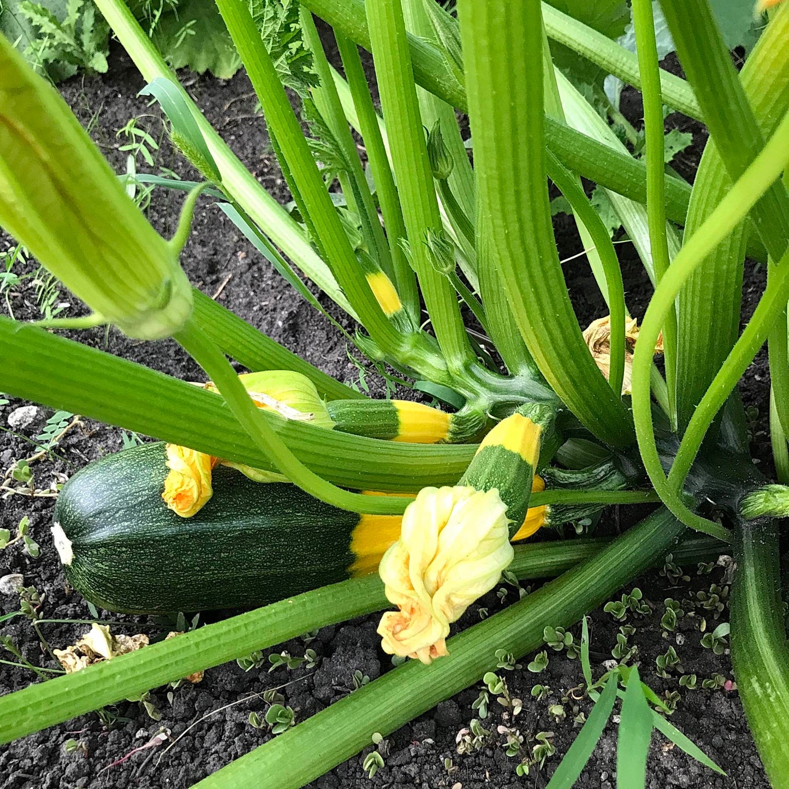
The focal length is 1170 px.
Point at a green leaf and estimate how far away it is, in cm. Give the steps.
Pixel: (183, 125)
Edge pixels: (155, 79), (218, 182)
Size in the image = √((218 - 155)² + (182 - 79)²) = 121 px
Real size ≈ 6.0 cm
Distance = focal length · real size / size in the image = 1170 · 6.0 / 121 = 58.0 cm
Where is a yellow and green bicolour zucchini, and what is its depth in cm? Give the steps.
Pixel: (203, 543)
Edge pixels: (52, 531), (386, 547)
Size in the image = √((386 - 52)² + (547 - 531)²) = 334 px
Real size ≈ 17.6 cm
Distance = focal length · real size / size in the image = 1170 · 17.6 / 334 = 61.7 cm
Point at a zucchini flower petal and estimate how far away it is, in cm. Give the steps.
Pixel: (441, 567)
Edge pixels: (397, 653), (479, 491)
Size in the image = √((479 - 397)² + (653 - 491)²) = 182 px
Real size ≈ 7.5 cm
Distance = focal length · real size / size in the image = 1170 · 7.5 / 182 = 48.2 cm
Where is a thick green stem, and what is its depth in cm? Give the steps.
Pixel: (379, 173)
Edge pixels: (337, 31), (417, 322)
Size in the image = √((417 - 337)² + (322 - 31)²) = 302 px
Real size ≈ 16.6 cm
Distance = focal length · real size / size in the image = 1170 · 16.6 / 302 = 64.3 cm
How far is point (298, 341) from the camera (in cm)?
83.5
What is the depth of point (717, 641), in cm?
61.5
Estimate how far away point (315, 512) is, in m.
0.622
